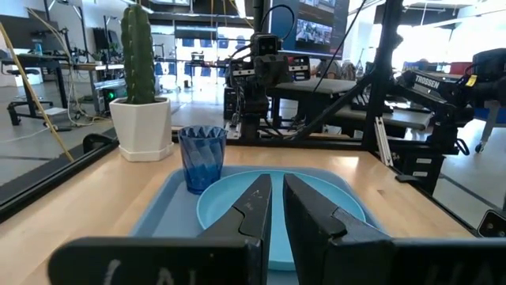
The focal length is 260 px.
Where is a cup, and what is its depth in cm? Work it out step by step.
Pixel: (199, 153)
Edges: (183, 160), (223, 160)
Size in pixels = 223 - 183 = 40 px
Real size ≈ 7.1 cm
Distance = focal length · real size / size in pixels = 260 · 7.1 / 40 = 46.1 cm
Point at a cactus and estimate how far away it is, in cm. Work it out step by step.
Pixel: (136, 28)
Edges: (124, 55), (152, 53)
Size in pixels = √((152 - 124)² + (55 - 53)²) = 28 px
Real size ≈ 6.1 cm
Distance = focal length · real size / size in pixels = 260 · 6.1 / 28 = 56.6 cm
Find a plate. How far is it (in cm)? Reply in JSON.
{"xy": [224, 192], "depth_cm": 43.5}
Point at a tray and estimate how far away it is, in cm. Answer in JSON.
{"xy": [168, 220], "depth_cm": 39.0}
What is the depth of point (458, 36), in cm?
459.6
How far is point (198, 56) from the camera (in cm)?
512.4
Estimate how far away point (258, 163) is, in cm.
64.2
